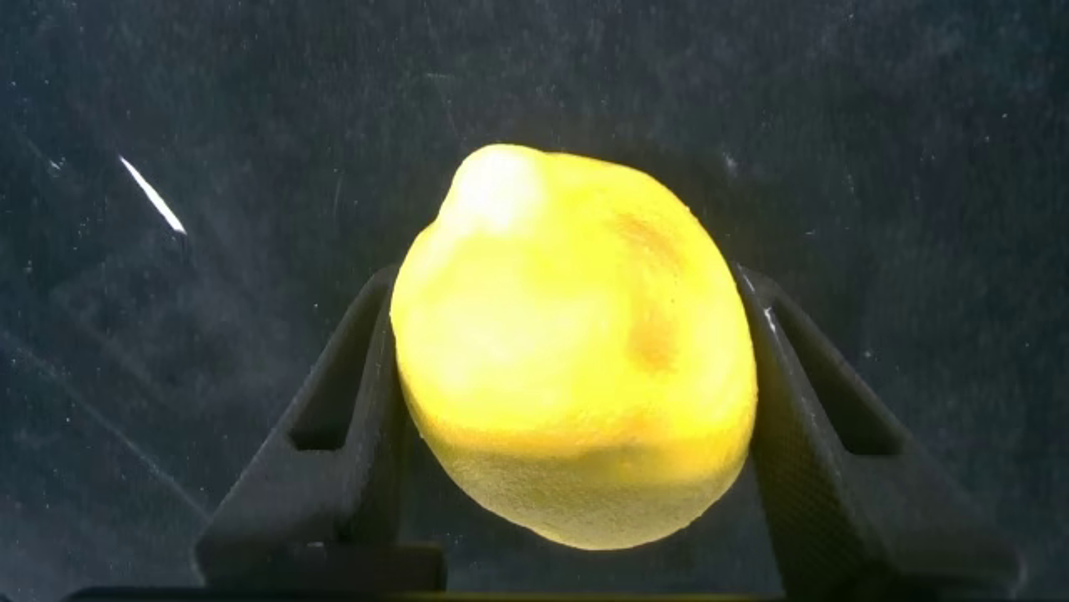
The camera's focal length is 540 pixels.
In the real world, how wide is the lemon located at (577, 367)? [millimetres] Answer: 63 mm
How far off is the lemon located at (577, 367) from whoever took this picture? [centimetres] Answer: 8 cm
